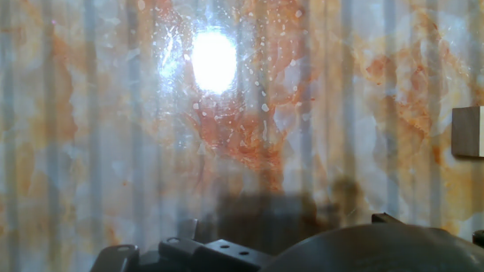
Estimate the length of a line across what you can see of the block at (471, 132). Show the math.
Real span ~ 4.8 cm
Edges: (471, 107), (471, 156)
Span in pixels = 156 - 107 = 49 px
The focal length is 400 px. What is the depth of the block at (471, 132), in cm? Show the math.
Distance = focal length * real span / span in pixels = 400 * 4.8 / 49 = 39.2 cm
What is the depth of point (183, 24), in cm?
42.7
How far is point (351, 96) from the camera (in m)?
0.428
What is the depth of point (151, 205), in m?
0.430
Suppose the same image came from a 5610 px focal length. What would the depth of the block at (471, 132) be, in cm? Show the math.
Distance = focal length * real span / span in pixels = 5610 * 4.8 / 49 = 549.6 cm
